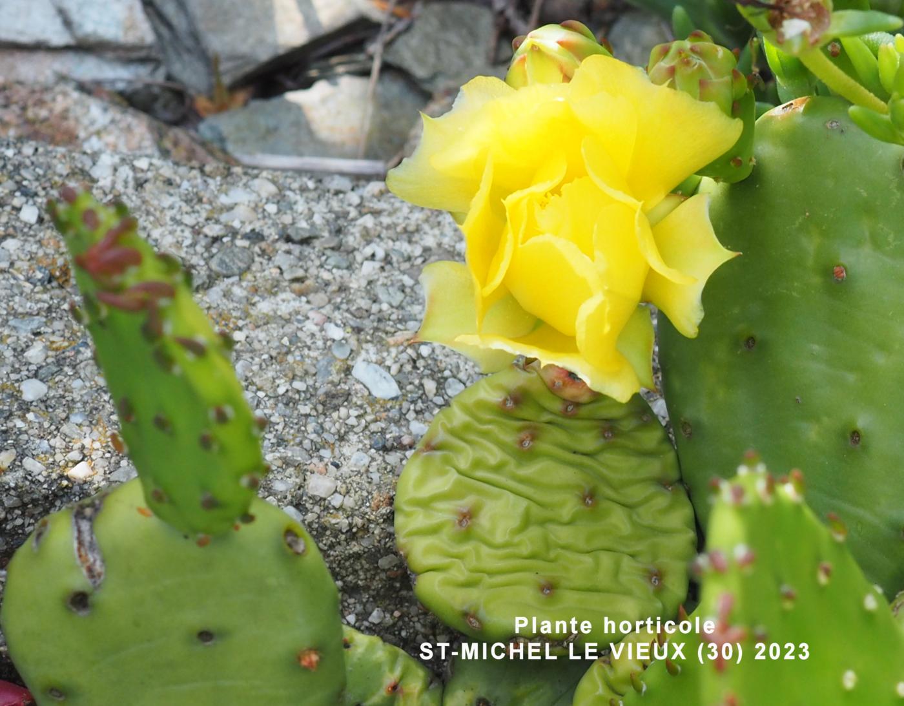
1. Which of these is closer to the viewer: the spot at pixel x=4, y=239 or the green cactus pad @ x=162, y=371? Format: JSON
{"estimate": "green cactus pad @ x=162, y=371"}
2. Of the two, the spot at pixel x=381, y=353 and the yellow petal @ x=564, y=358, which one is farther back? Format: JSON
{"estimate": "spot at pixel x=381, y=353"}
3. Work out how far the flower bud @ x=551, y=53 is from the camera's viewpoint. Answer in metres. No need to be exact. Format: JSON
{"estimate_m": 0.34}
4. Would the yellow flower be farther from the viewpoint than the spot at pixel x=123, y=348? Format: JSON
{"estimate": true}
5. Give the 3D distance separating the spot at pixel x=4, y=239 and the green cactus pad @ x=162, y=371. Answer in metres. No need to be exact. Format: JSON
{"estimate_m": 0.18}
